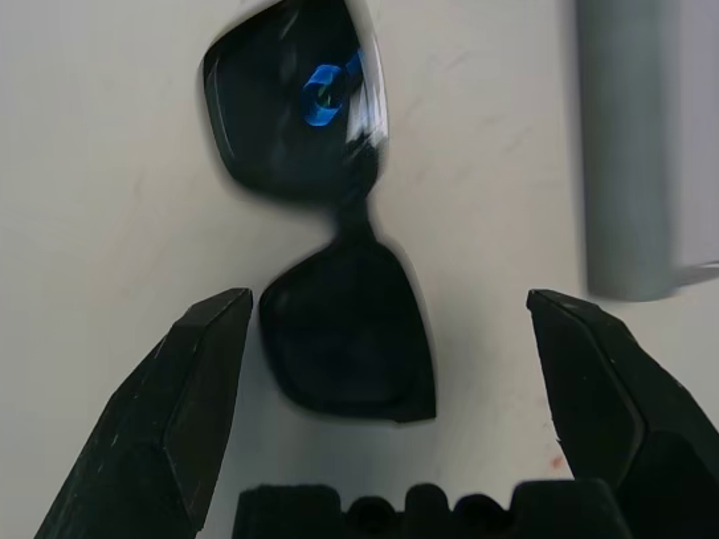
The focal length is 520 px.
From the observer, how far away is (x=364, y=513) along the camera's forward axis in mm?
61

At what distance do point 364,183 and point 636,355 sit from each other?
98mm

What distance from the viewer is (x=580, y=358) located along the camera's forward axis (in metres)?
0.100

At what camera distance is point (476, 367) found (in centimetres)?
19.8

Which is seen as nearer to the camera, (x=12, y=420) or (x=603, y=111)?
(x=12, y=420)

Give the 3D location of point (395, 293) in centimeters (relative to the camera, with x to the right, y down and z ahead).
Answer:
(1.1, 0.7, 16.7)

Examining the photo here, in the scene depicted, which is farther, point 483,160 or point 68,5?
point 483,160

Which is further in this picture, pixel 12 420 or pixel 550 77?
pixel 550 77

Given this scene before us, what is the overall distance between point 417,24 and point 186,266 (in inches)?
4.25

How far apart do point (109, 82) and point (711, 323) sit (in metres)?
0.258

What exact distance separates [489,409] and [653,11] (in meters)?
0.149

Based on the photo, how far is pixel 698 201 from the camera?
0.221 m

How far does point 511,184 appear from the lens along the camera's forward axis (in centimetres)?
19.2

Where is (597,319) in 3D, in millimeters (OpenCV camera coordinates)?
(46, 10, 103)

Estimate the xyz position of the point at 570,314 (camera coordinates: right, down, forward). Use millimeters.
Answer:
(42, 9, 107)

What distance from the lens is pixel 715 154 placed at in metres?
0.221

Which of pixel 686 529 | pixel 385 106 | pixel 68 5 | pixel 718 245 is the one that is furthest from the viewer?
pixel 718 245

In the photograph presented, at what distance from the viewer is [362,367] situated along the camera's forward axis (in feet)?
0.551

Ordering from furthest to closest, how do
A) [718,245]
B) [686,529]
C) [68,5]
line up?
[718,245], [68,5], [686,529]

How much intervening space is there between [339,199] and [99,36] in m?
0.082

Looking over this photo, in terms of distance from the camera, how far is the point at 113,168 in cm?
14.5

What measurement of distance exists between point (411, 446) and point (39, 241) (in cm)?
14.1

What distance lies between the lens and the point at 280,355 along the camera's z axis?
16.7cm
